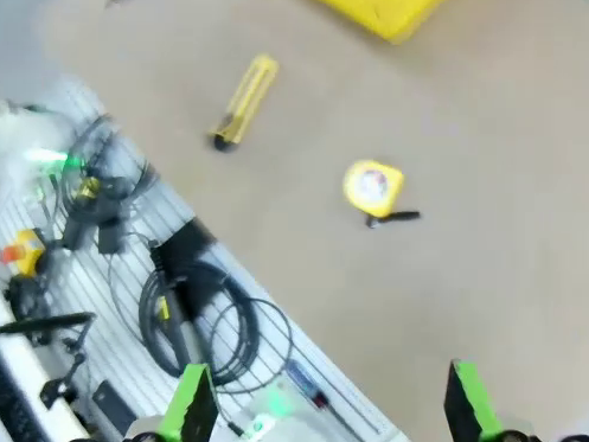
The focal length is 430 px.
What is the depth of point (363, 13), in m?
0.46
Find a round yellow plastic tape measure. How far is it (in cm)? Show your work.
Position in the image: (371, 183)
Edge pixels: (345, 175), (396, 197)
Span in pixels = sqrt((396 - 345)**2 + (197 - 175)**2) = 56 px
Physical span ~ 6.6 cm
Distance from the camera = focal length * physical span / span in pixels = 430 * 6.6 / 56 = 50.7 cm
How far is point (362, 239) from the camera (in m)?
0.52
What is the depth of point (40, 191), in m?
0.76
